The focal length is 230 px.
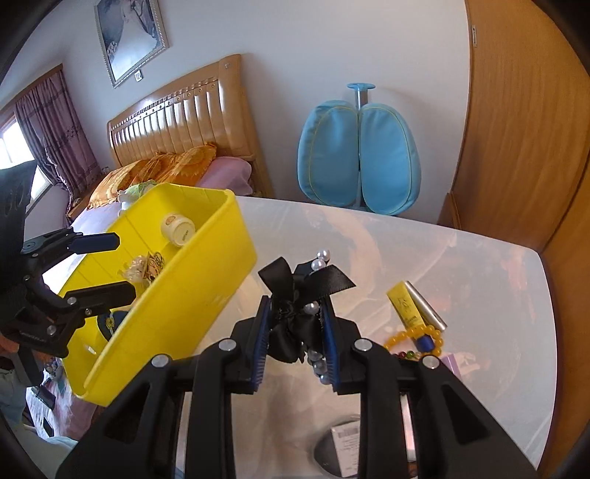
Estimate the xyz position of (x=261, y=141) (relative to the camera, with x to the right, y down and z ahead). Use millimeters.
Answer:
(-212, -604, 1205)

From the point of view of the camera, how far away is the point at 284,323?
4.26 inches

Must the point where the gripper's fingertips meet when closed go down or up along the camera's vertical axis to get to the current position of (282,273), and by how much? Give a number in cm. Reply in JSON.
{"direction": "up", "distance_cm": 2.2}

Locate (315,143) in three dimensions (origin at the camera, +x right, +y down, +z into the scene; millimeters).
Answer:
(61, -342, 705)

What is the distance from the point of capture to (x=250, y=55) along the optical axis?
80.2cm

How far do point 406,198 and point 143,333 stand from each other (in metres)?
0.788

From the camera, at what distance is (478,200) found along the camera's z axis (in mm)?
614

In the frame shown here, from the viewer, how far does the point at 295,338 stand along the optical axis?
10.7 cm

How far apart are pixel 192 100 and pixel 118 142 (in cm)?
121.2

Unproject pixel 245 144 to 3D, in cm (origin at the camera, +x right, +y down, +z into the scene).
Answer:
(-28.3, -54.0, 110.6)

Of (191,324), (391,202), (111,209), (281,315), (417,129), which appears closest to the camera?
(281,315)

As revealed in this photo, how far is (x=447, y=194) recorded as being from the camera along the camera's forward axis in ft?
3.192

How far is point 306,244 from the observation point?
36.6cm

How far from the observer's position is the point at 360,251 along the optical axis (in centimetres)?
33.8

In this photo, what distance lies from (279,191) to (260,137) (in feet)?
1.288

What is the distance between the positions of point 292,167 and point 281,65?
1.994ft

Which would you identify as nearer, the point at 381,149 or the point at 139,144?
the point at 381,149

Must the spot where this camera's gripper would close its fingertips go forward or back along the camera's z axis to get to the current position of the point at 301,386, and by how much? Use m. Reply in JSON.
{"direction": "forward", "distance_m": 0.091}

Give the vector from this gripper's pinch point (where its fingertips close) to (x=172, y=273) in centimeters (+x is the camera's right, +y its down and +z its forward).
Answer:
(-13.2, -0.8, 7.9)

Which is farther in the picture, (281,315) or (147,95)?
(147,95)

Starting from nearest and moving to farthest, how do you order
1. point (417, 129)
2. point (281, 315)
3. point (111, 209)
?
point (281, 315)
point (417, 129)
point (111, 209)

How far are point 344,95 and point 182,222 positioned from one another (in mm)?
905

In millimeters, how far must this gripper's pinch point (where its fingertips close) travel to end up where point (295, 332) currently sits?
24

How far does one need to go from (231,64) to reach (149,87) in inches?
31.40

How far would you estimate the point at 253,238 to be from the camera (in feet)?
1.287

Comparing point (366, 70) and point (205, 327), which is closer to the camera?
point (205, 327)

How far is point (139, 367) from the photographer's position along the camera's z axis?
6.94 inches
